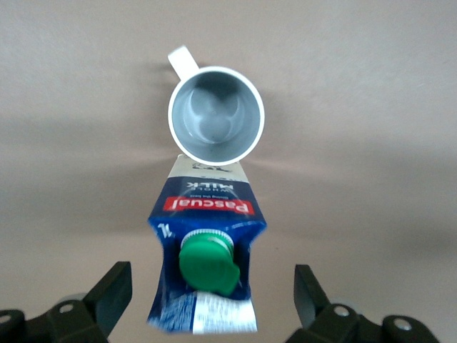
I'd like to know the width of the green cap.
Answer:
3.5 cm.
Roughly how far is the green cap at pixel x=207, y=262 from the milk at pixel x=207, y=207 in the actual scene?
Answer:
3.6 cm.
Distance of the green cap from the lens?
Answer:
15.5 cm.
